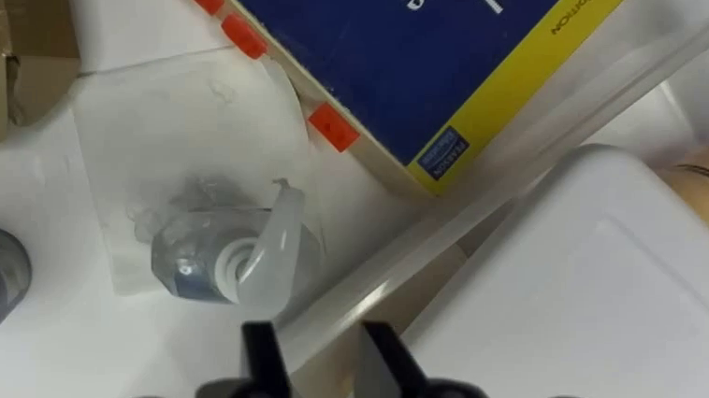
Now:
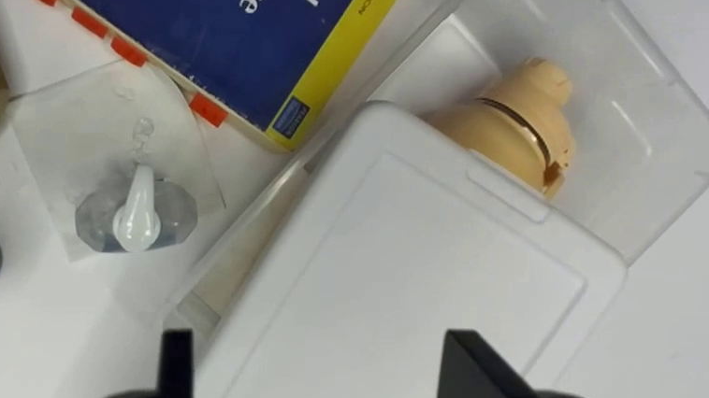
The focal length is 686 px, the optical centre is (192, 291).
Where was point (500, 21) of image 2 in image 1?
[705, 73]
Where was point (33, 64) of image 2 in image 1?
[112, 36]
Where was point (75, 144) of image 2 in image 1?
[150, 147]
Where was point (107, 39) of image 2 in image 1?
[217, 17]
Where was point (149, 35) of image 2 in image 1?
[275, 18]
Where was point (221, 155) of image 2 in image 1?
[330, 190]
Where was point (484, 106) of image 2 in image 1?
[697, 176]
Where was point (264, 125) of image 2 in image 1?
[406, 158]
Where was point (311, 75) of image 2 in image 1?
[477, 101]
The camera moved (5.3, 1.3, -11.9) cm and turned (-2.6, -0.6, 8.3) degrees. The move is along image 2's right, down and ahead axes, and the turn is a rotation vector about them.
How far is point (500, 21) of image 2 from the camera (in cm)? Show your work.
Match in image 1: (705, 73)
Lens distortion: small
Without the rotation = (705, 73) rotated by (2.6, 0.6, -8.3) degrees = (686, -38)
Shift in x = 686 - 500 = 186 px
Pixels from centre = 686 - 192 = 494 px
Depth = (focal length × move right - pixels from centre × move ahead) / shift = (686 × 5.3 - 494 × (-11.9)) / 186 = (3635.8 - (-5878.6)) / 186 = 9514.4 / 186 = 51.2 cm
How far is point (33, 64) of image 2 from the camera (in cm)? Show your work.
Match in image 1: (112, 36)
Lens distortion: small
Without the rotation = (112, 36) rotated by (2.6, 0.6, -8.3) degrees = (79, 15)
Shift in y = 15 - 64 = -49 px
Pixels from centre = 15 - 291 = -276 px
Depth = (focal length × move down - pixels from centre × move ahead) / shift = (686 × 1.3 - (-276) × (-11.9)) / (-49) = (891.8 - 3284.4) / (-49) = -2392.6 / (-49) = 48.8 cm
